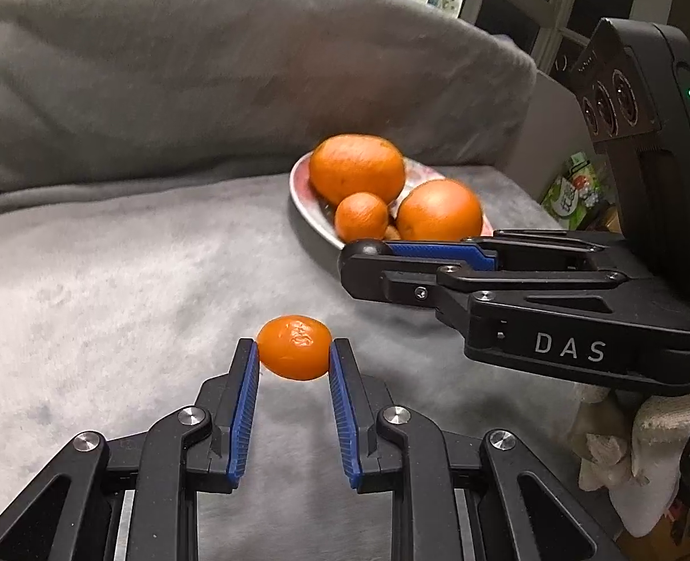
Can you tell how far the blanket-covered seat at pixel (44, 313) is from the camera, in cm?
Approx. 14.5 centimeters

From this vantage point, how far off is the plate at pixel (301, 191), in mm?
Approx. 252 millimeters

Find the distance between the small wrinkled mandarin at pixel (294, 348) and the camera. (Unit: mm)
Approx. 118 millimeters

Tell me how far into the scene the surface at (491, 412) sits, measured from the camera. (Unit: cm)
Approx. 19.4 centimeters

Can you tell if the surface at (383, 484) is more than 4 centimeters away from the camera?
Yep

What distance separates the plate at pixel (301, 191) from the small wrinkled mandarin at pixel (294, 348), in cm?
Approx. 16.1 centimeters

